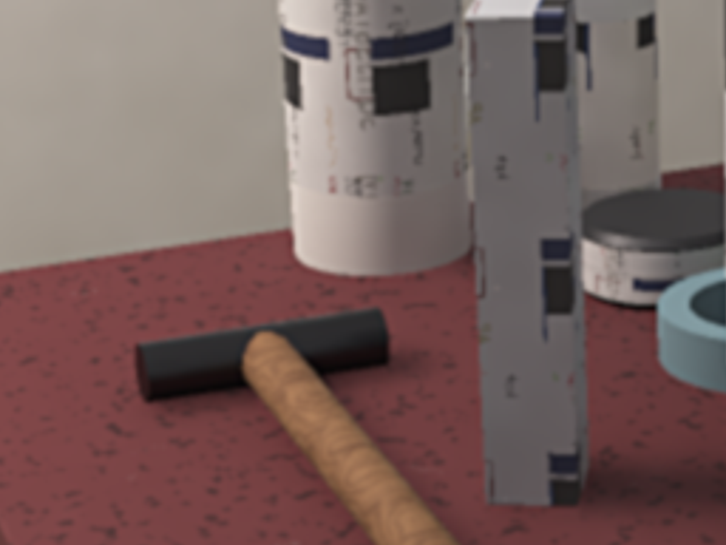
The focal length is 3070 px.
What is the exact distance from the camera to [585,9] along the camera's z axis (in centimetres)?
151.9

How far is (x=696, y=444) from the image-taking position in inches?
49.84

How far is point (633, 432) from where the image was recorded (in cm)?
128.1

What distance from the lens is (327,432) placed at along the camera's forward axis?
123.5 cm

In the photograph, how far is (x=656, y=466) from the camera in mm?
1245

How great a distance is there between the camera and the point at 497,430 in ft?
3.955

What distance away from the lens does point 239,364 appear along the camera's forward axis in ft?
4.391

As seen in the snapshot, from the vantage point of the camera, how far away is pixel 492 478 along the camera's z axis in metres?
1.213

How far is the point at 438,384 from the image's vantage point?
134.5 centimetres
